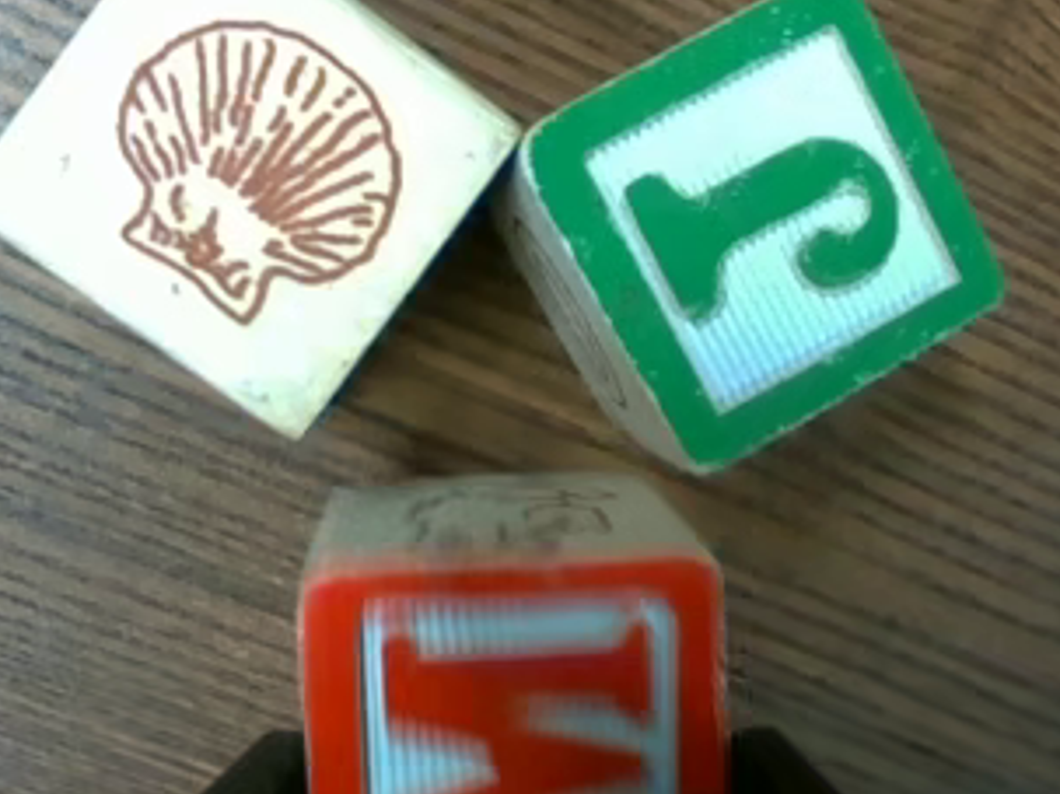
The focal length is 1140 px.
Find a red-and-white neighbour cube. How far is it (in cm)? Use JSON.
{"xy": [509, 592], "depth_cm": 7.9}
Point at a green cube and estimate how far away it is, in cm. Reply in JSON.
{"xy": [732, 215], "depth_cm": 8.7}
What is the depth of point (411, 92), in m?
0.08
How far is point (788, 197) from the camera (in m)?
0.09
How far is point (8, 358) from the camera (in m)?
0.11
